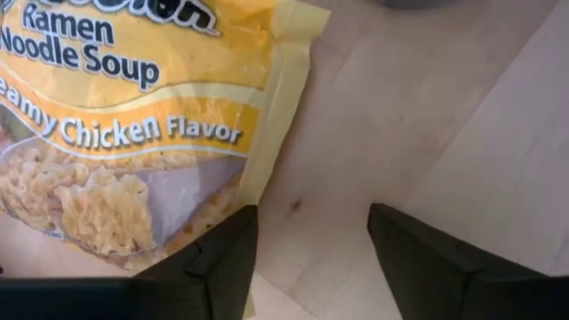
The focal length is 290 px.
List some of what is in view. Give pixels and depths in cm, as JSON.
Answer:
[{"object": "yellow Creamy Chicken ramen packet", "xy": [116, 133], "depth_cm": 8.5}]

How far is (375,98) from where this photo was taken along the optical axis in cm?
8.5

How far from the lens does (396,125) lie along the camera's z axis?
3.32 inches

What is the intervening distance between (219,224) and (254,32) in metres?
0.06

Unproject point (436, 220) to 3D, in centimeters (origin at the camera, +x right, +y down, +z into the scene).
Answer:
(4.4, 1.7, 8.5)

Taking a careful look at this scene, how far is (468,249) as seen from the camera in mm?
68

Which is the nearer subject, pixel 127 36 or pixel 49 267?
pixel 127 36

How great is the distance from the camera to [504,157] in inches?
3.05

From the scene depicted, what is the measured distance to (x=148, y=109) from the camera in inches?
3.23

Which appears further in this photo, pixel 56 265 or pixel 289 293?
pixel 56 265

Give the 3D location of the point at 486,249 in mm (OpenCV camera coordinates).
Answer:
(57, 25, 82)

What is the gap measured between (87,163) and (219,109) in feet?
0.15

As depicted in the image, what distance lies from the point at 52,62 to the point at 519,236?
142mm

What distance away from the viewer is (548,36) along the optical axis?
7.1cm

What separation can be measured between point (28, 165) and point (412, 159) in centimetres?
12.2

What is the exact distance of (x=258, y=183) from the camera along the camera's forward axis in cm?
9.4

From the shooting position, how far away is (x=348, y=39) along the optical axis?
85 mm

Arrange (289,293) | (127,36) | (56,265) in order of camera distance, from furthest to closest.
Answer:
1. (56,265)
2. (289,293)
3. (127,36)
